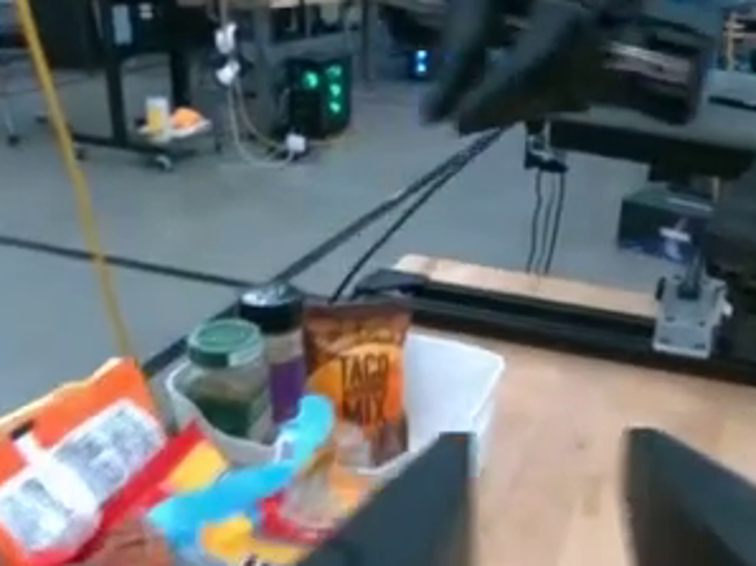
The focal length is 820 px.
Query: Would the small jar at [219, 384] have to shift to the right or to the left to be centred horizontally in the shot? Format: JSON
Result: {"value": "right"}
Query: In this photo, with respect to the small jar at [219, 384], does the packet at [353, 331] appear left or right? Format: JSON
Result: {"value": "right"}
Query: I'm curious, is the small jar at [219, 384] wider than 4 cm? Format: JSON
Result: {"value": true}
